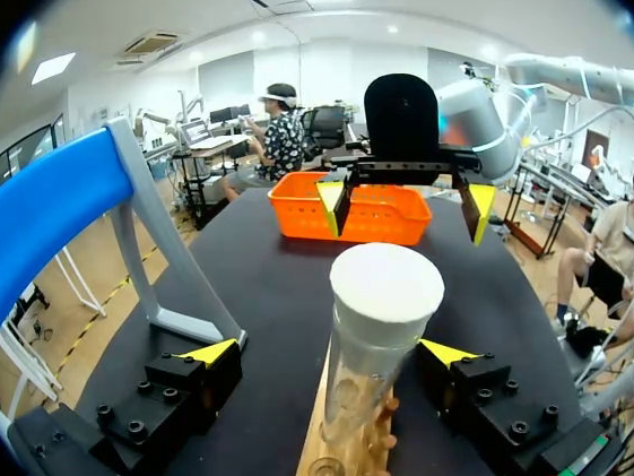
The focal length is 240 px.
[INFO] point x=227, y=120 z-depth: 4925 millimetres.
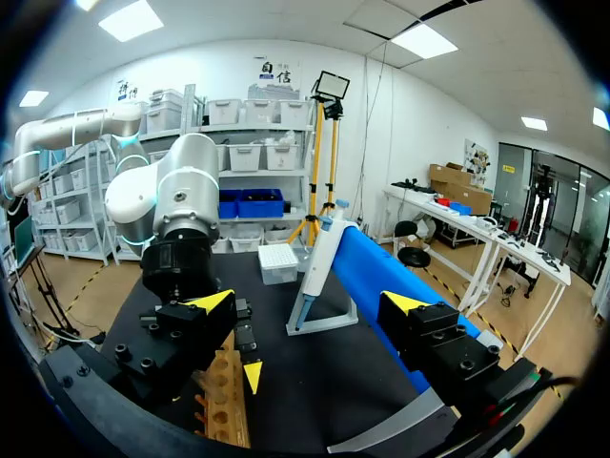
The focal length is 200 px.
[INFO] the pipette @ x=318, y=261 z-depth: 271 millimetres.
